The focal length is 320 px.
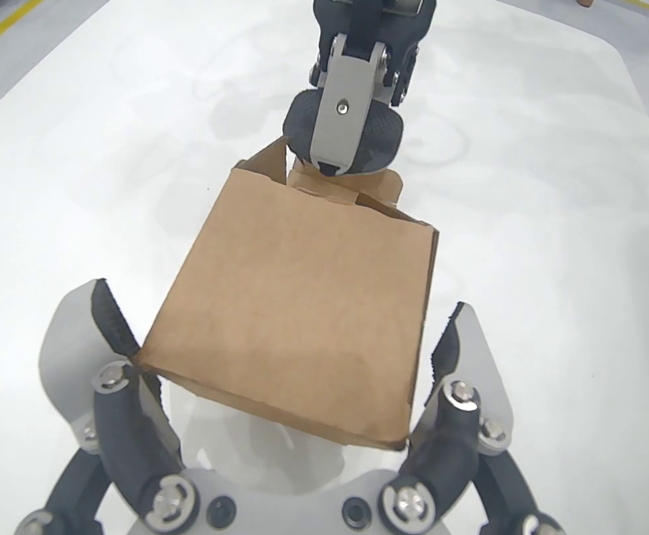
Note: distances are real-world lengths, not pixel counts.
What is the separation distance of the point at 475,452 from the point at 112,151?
10.78 inches

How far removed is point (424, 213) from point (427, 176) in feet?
0.121

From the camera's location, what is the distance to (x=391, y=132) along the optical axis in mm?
161

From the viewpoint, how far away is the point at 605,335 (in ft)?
0.686

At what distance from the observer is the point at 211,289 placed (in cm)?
9.5

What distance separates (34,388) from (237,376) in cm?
14.0

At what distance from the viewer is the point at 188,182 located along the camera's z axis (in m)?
0.216

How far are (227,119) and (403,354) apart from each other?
0.235m

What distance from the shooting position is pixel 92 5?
4.797 feet

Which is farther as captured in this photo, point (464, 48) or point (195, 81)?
point (464, 48)

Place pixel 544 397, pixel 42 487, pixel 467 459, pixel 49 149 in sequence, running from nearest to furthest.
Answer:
pixel 467 459
pixel 42 487
pixel 544 397
pixel 49 149

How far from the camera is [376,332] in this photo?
0.318 ft

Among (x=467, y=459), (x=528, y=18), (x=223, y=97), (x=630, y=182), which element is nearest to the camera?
(x=467, y=459)

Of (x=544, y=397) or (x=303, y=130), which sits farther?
(x=544, y=397)

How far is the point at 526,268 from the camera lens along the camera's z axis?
8.88 inches

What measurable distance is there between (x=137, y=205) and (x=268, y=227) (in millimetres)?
142

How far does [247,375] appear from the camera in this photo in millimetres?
83

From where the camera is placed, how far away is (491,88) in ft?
1.072

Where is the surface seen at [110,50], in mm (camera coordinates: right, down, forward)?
(-198, -203, 277)

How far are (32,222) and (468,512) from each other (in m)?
0.301

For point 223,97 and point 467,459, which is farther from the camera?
point 223,97

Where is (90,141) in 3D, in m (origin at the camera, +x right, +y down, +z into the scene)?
(-0.175, -0.095, 0.222)

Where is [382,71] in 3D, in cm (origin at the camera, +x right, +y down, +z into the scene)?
(2.5, -8.5, 14.3)
